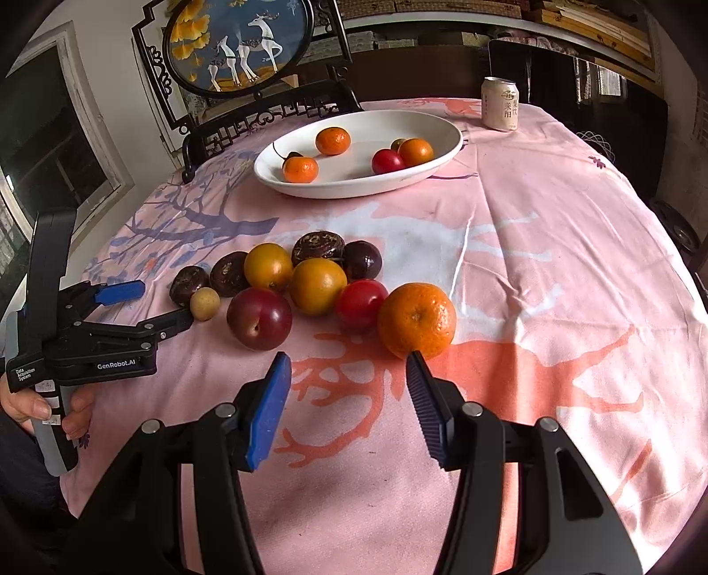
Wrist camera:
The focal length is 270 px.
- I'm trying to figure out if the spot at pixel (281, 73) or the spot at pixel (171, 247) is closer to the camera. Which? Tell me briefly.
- The spot at pixel (171, 247).
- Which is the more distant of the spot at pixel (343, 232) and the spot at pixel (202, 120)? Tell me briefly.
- The spot at pixel (202, 120), it's more distant.
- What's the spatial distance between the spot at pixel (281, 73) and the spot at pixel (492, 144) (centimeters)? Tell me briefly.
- ~42.2 cm
